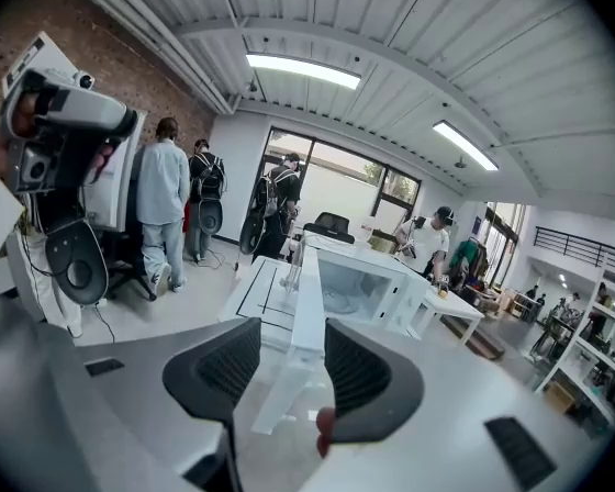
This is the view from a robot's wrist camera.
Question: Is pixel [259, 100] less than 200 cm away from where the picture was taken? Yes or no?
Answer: no

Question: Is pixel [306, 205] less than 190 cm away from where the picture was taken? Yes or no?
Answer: no

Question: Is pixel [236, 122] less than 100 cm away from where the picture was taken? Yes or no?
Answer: no

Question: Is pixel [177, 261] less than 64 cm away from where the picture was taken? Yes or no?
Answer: no

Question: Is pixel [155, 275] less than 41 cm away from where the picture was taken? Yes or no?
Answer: no

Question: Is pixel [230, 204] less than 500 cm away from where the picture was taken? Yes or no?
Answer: yes

